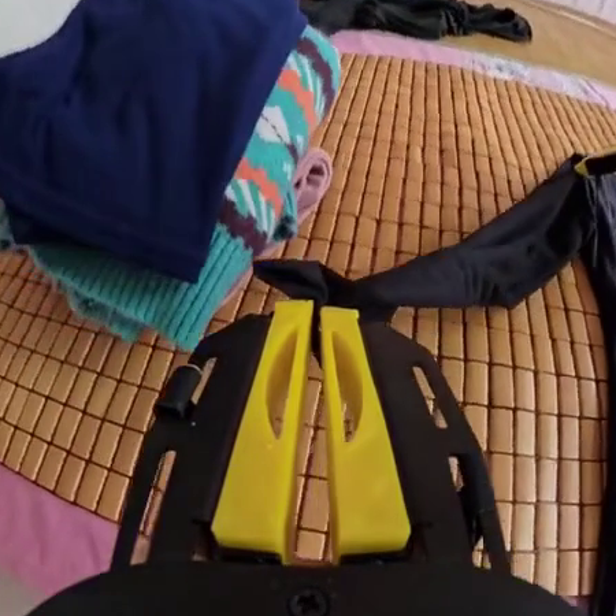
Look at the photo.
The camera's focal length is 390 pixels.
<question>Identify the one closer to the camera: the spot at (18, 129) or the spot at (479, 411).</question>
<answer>The spot at (18, 129).</answer>
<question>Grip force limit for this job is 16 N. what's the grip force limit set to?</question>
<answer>16 N</answer>
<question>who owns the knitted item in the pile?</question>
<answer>can't tell from the photo</answer>
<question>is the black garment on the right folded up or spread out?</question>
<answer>It's spread out, not folded.</answer>
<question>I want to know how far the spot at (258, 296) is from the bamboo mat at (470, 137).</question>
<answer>39.4 cm.</answer>
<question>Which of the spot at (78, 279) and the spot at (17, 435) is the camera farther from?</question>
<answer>The spot at (17, 435).</answer>
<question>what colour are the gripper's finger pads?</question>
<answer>yellow</answer>
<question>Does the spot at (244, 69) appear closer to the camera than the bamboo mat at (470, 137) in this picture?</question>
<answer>Yes.</answer>
